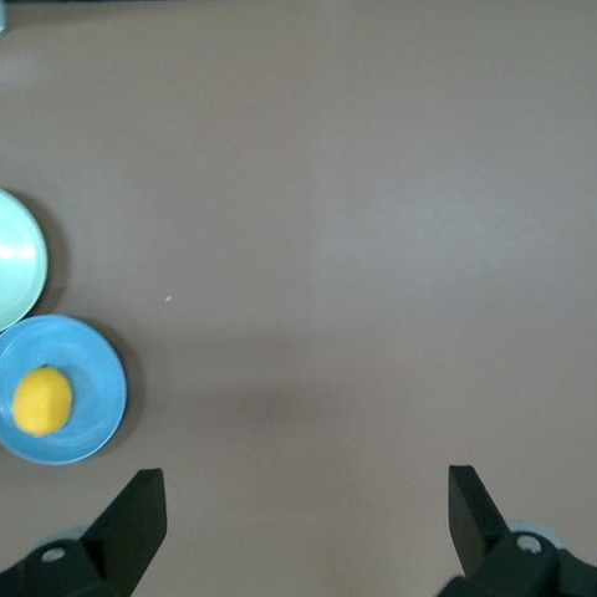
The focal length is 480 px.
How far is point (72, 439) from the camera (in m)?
0.64
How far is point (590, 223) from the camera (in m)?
0.61
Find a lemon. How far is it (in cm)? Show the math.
Pixel: (44, 401)
Edge pixels: (30, 433), (56, 368)
Size in the image = √((56 - 30)² + (433 - 368)²) = 70 px
True size ≈ 8.4 cm
Depth = focal length · true size / size in the image = 480 · 8.4 / 70 = 57.6 cm
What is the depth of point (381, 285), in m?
0.63
